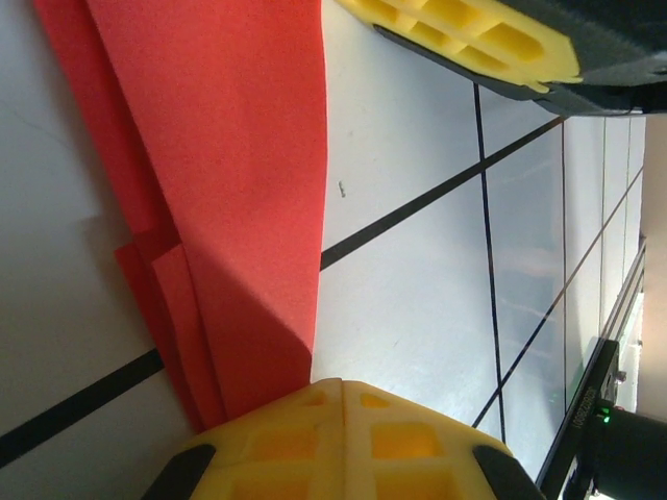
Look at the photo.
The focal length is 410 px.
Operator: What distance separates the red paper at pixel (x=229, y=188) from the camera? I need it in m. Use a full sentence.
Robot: Measured from the camera, the red paper at pixel (x=229, y=188) is 0.069 metres away.
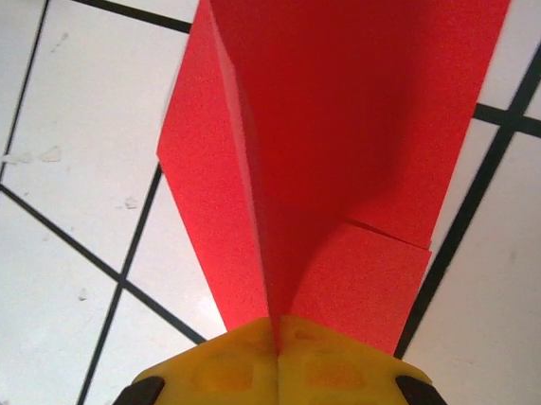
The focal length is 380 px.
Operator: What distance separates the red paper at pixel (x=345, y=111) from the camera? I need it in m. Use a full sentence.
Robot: Measured from the camera, the red paper at pixel (x=345, y=111) is 0.103 metres away.
